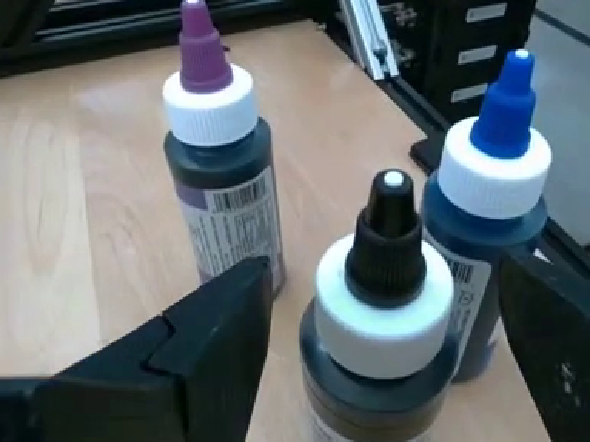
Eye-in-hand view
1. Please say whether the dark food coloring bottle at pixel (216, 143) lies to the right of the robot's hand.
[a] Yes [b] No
b
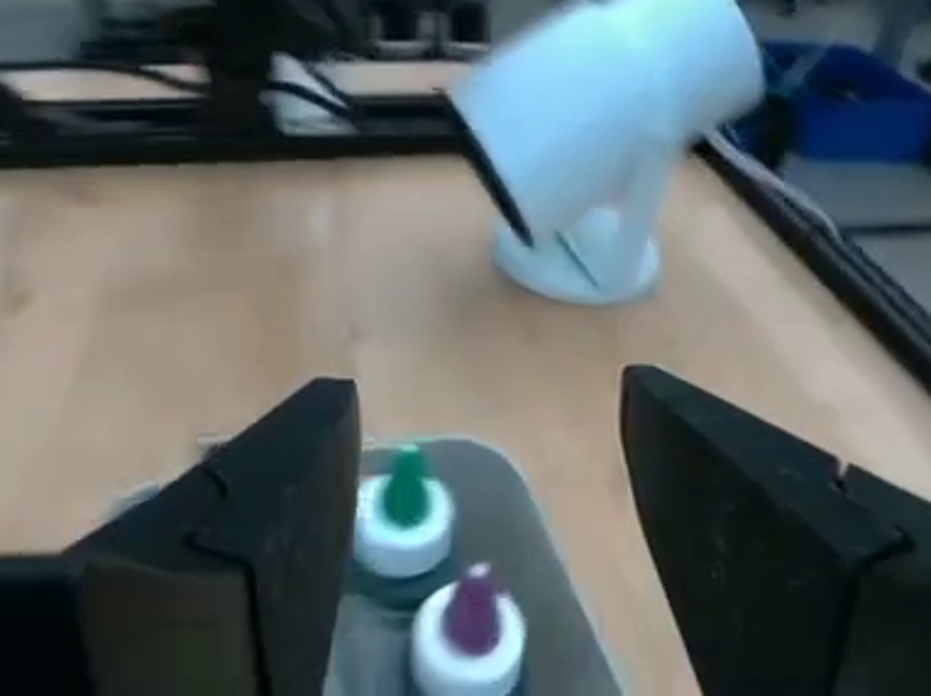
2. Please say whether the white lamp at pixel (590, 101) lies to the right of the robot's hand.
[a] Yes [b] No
a
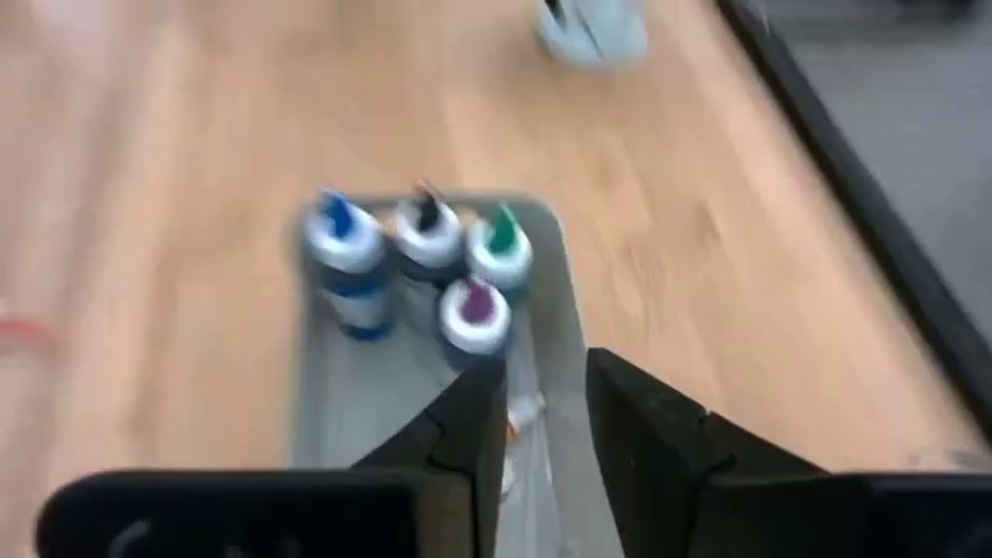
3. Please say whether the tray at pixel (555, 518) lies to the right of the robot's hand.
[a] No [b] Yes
b
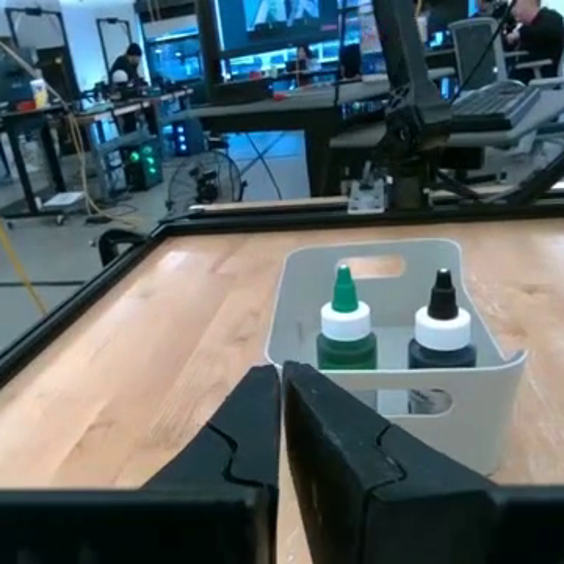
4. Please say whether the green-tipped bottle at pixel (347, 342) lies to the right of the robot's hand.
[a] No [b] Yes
b
